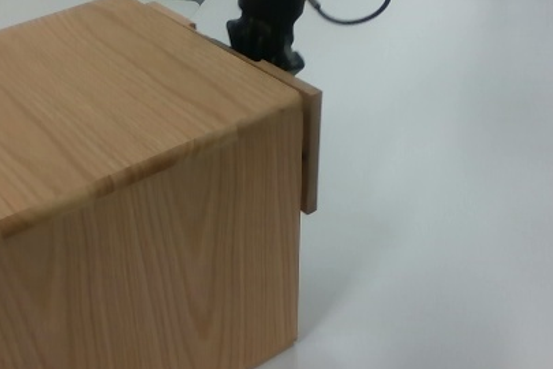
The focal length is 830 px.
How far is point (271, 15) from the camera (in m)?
0.905
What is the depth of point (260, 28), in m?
0.946
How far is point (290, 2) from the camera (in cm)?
89.9
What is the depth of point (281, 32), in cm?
91.7
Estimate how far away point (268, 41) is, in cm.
93.8
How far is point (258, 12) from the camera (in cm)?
90.7
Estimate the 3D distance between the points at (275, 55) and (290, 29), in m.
0.037
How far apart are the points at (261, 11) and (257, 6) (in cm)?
0.7
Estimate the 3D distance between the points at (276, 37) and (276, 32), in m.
0.006
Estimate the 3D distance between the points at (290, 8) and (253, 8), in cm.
4.0
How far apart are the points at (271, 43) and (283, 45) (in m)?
0.017
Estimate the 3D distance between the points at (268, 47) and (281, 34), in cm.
2.8
